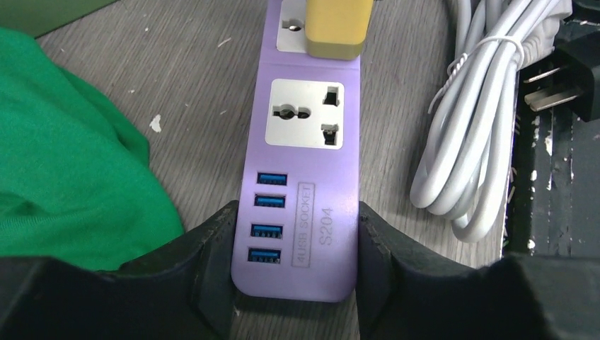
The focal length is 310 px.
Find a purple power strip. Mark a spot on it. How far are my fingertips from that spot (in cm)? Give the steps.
Where the fingertips would meet: pixel (294, 208), depth ≈ 14.9 cm
Purple power strip: pixel (296, 231), depth ≈ 11.7 cm
Forward = object depth - fingertip depth = 11.7 - 14.9 = -3.2 cm
Right of the fingertips ≈ 0.1 cm
Down from the fingertips ≈ 0.5 cm
Distance = √(forward² + right² + down²) = √((-3.2)² + 0.1² + 0.5²) = 3.2 cm
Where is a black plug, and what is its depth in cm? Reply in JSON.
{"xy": [574, 91], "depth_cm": 15.0}
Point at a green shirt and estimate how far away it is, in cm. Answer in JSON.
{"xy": [88, 212], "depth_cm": 12.3}
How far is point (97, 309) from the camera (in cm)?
3.1
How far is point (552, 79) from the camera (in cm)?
16.2
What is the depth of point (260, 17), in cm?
19.2
